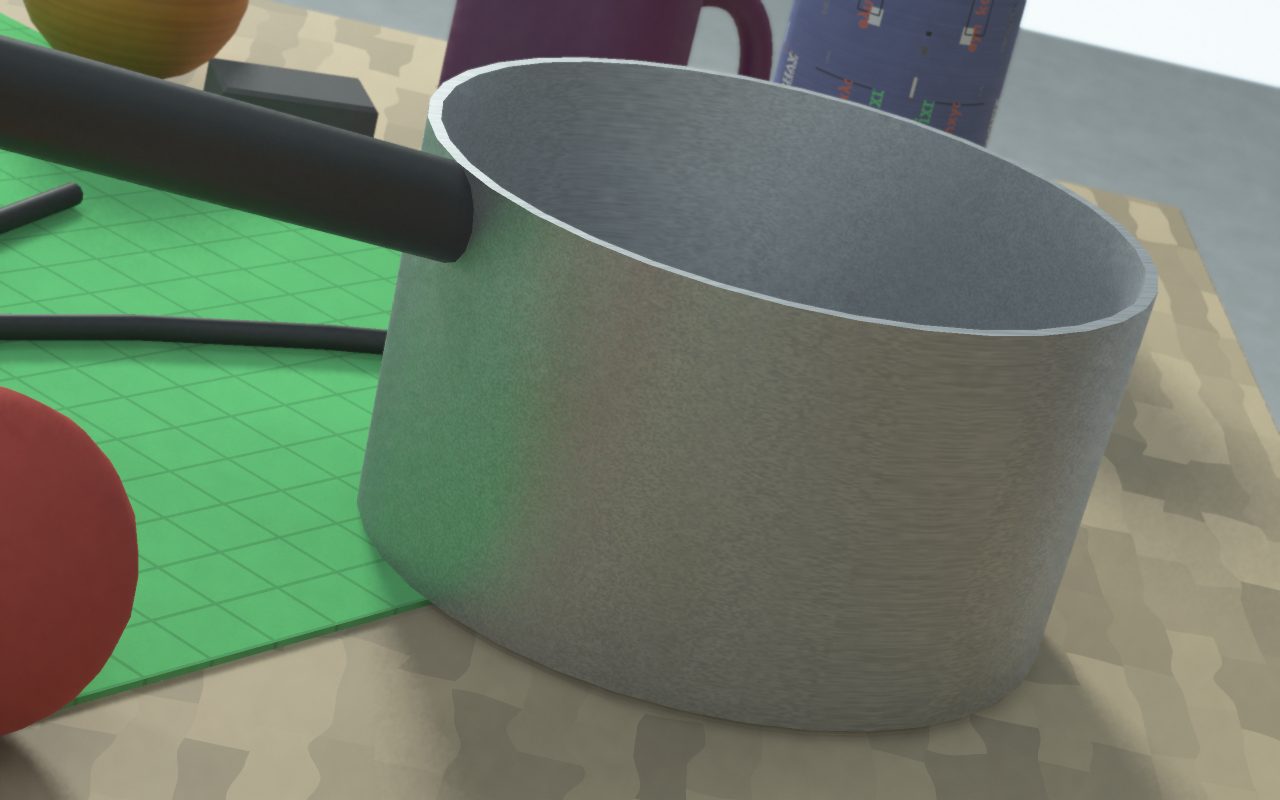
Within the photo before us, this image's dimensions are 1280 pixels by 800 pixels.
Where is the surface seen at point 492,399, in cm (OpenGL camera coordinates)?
(-3.1, 0.0, -69.6)

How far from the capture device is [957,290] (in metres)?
0.815

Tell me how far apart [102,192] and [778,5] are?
13.950 ft

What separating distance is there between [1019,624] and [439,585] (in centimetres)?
13.0

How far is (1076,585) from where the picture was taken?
0.818 meters

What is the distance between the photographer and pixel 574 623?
2.287 ft

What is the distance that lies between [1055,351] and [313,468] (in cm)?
18.7

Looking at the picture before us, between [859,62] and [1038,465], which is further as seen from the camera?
[859,62]

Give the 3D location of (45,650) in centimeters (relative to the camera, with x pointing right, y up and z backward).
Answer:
(-10.7, -4.5, -59.1)

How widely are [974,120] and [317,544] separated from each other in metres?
0.393

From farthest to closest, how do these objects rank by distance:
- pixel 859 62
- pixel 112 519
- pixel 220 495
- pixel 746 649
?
pixel 859 62, pixel 220 495, pixel 746 649, pixel 112 519

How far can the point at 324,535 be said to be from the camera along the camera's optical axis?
73.9cm

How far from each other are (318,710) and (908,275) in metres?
0.227

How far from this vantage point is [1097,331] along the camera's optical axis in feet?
2.281

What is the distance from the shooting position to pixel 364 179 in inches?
26.80

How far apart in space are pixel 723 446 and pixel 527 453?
0.045m

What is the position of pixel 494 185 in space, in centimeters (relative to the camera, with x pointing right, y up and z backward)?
(-3.1, 4.5, -69.1)

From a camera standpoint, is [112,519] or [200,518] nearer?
[112,519]

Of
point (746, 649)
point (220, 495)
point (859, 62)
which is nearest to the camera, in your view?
point (746, 649)

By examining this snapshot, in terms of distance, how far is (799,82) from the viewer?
1.061m

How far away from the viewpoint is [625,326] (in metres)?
0.673

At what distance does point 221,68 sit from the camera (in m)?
0.975
